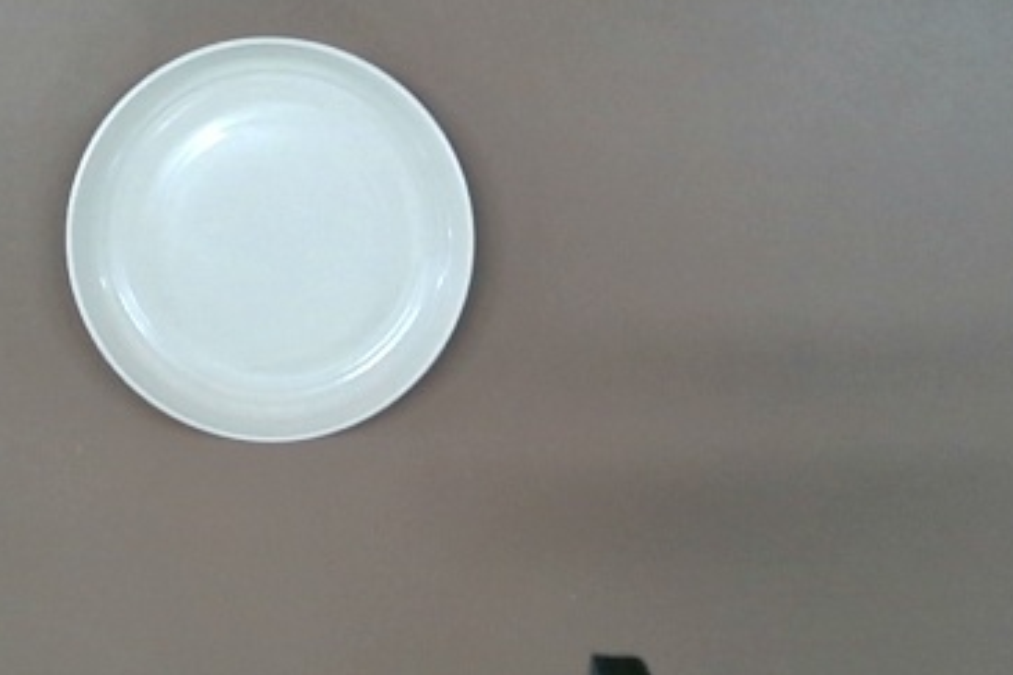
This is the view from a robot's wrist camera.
Operator: Distance of the beige plate from the lens (inches)? Answer in JSON.
Robot: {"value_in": 21}
Operator: Ignore everything else; how wide is the beige plate (inches)? Answer in JSON.
Robot: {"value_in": 8}
